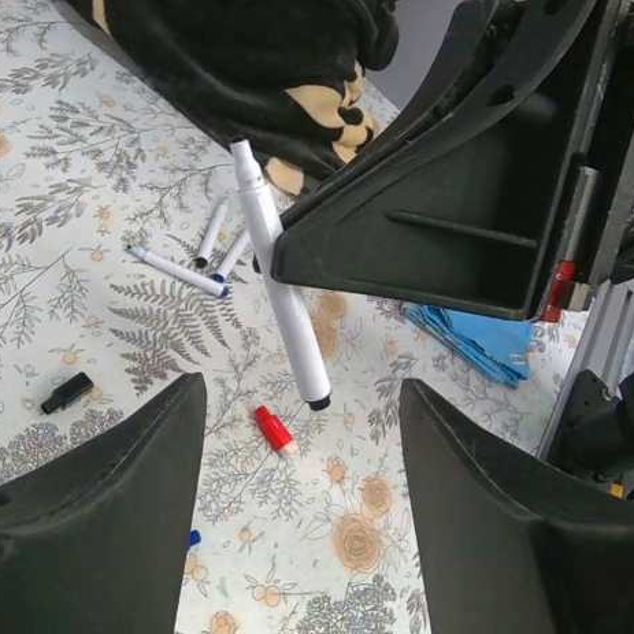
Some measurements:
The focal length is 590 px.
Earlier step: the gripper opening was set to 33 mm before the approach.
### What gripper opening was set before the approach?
The gripper opening was set to 33 mm.

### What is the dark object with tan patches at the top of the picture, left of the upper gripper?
It looks like a bunched-up piece of dark fabric with tan patches.

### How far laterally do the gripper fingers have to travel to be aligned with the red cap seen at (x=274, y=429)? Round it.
3 cm to the left.

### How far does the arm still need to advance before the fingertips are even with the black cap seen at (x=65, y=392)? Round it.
Around 12 cm.

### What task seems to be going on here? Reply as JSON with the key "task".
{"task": "handling markers and their caps with two grippers, possibly to put the caps on"}

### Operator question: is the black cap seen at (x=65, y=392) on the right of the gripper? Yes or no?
No.

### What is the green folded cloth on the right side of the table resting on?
The folded cloth on the right is blue, not green, and it rests on a floral-patterned surface.

